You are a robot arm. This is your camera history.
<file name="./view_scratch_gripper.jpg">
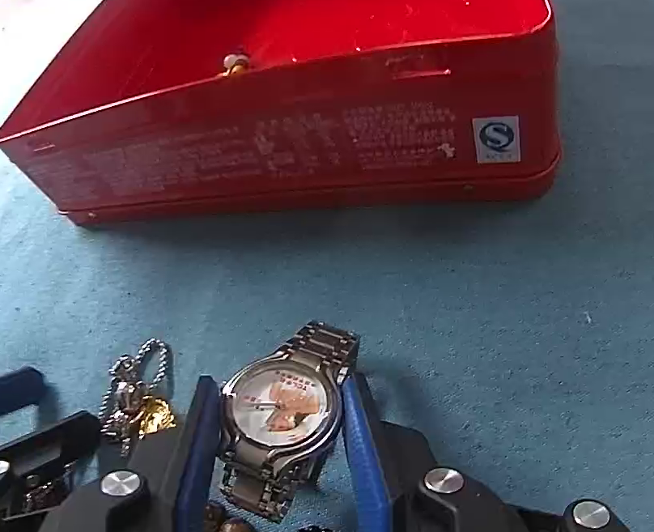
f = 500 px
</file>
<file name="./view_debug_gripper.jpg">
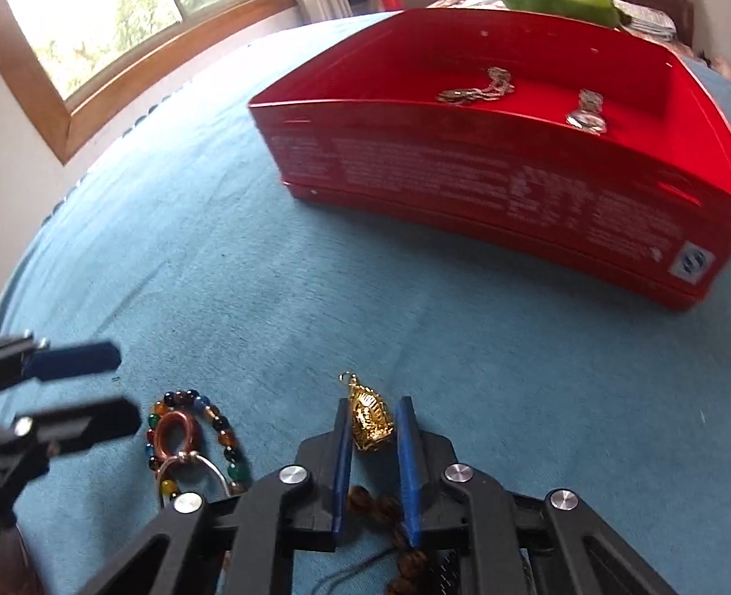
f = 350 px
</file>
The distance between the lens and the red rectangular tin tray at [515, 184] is twelve centimetres.
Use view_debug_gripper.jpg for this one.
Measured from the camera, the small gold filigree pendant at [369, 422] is twelve centimetres away.
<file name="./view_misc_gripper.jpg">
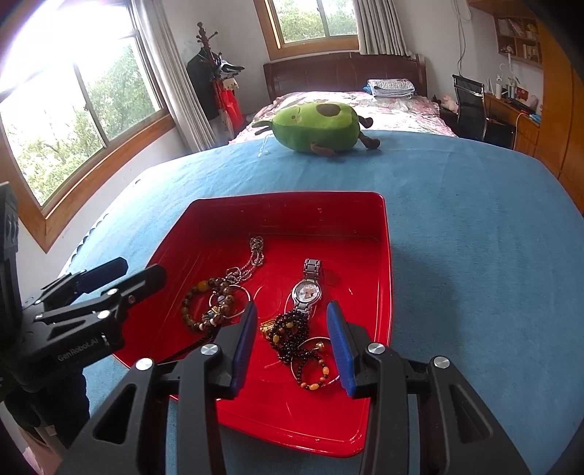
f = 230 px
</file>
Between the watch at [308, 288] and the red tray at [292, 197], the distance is ten centimetres.
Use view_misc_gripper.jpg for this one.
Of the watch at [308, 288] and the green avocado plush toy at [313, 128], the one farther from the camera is the green avocado plush toy.
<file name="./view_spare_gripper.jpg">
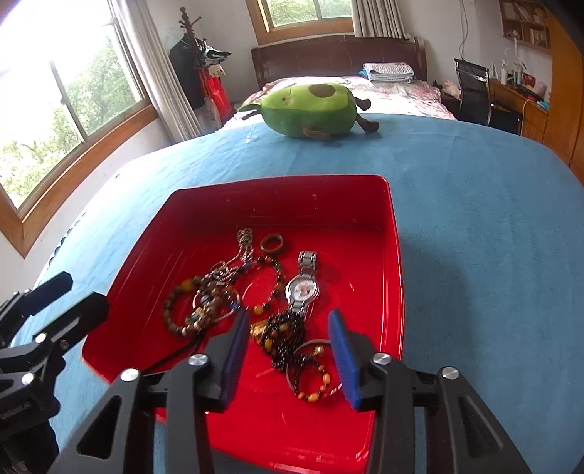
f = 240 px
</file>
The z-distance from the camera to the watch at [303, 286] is twenty-one centimetres.
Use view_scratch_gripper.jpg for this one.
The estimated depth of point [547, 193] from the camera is seventeen centimetres.
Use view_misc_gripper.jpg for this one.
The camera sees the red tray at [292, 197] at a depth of twenty-five centimetres.
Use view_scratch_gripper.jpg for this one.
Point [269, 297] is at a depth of eighteen centimetres.
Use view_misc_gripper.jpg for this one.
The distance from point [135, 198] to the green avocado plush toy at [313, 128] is fifty-five centimetres.
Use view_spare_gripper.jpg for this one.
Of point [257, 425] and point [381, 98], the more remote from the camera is point [381, 98].
